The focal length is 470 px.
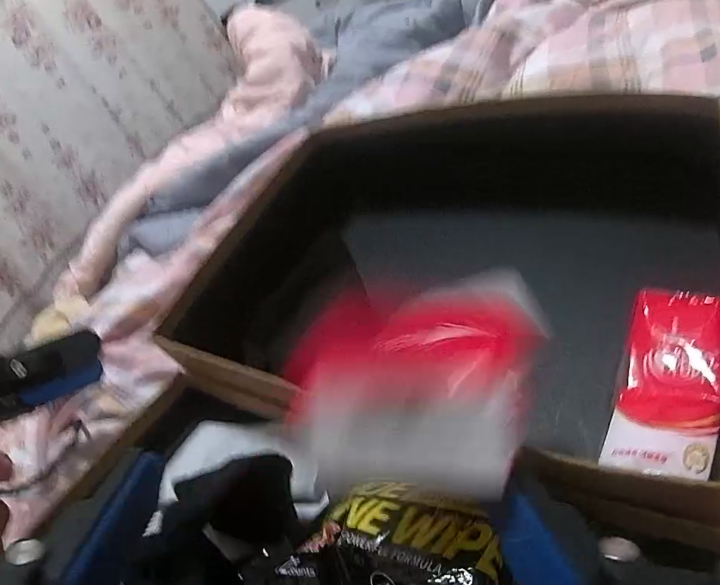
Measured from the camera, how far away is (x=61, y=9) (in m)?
1.249

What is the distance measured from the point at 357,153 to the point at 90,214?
4.494 feet

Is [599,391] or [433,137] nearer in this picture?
[599,391]

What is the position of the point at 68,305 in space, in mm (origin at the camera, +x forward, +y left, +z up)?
(461, 330, -9)

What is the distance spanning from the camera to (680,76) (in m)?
0.239

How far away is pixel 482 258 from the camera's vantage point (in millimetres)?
313

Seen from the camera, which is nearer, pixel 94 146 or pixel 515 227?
pixel 515 227

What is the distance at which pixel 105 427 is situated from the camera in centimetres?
31.6

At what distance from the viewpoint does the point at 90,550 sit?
0.064m

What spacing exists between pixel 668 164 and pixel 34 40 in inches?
71.11

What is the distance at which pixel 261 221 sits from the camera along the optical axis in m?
0.378

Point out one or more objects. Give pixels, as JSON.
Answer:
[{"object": "red packet", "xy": [673, 377]}, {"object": "black wipes packet", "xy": [419, 567]}, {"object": "blurred red-and-white packet", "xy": [419, 370]}]

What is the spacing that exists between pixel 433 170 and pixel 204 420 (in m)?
0.261

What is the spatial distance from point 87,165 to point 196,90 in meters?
0.629

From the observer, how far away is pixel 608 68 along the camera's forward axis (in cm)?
31.2

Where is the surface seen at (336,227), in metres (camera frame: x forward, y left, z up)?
(0.434, 0.021, 0.060)

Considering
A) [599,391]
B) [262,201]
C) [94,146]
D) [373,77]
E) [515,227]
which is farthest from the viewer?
[94,146]

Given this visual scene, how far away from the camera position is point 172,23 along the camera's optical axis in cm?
168.9
